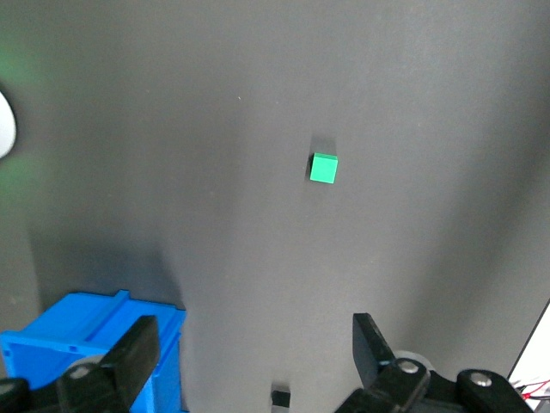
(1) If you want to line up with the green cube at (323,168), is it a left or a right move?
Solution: Right
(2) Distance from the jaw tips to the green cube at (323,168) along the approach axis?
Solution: 33 cm
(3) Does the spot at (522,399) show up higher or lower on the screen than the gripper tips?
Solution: Lower
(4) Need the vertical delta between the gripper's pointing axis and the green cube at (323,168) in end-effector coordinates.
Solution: 9 cm up
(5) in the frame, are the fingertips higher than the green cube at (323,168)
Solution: No
